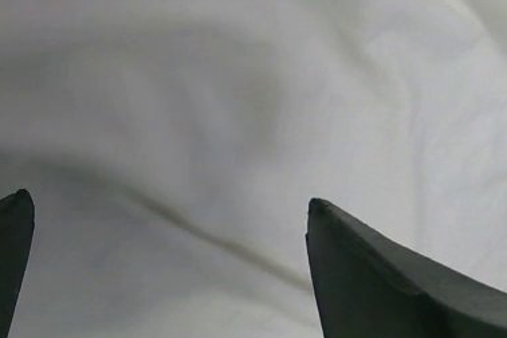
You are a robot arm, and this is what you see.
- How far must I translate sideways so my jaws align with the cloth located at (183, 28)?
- Probably 0.3 centimetres right.
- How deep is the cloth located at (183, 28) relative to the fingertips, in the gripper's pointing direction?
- Roughly 5.5 centimetres ahead of the tips.
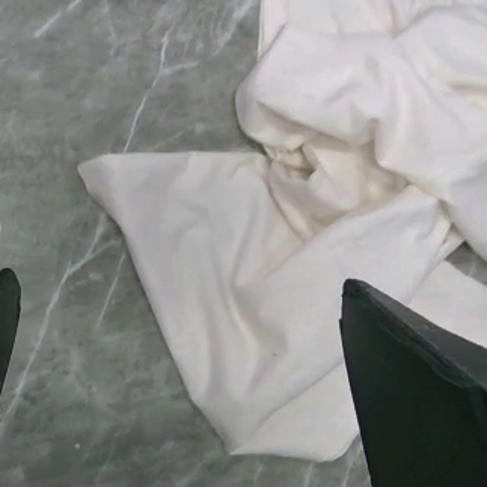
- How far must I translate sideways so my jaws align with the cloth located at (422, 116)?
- Probably 14.7 centimetres right.
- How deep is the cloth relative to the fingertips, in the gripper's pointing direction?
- Roughly 21.6 centimetres ahead of the tips.
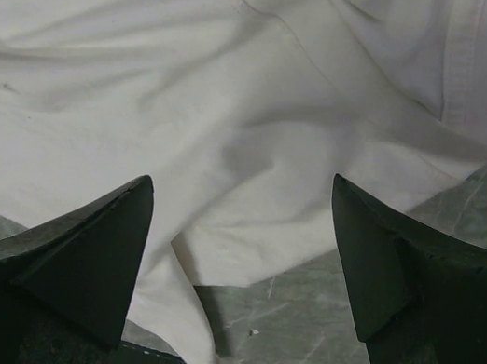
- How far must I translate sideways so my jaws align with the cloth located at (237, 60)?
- Probably 0.3 centimetres left.
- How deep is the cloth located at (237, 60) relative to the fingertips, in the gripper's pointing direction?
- Roughly 6.0 centimetres ahead of the tips.
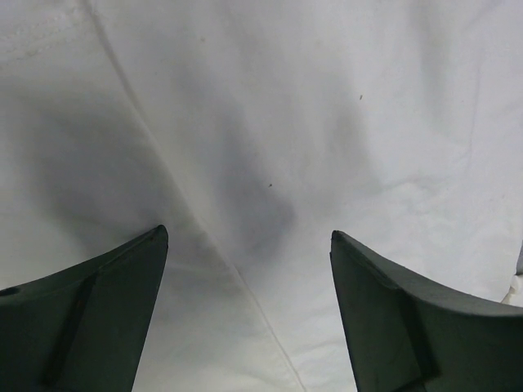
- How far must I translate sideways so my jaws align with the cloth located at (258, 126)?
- Probably 0.5 centimetres right.
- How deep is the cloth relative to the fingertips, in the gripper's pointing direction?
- Roughly 4.1 centimetres ahead of the tips.
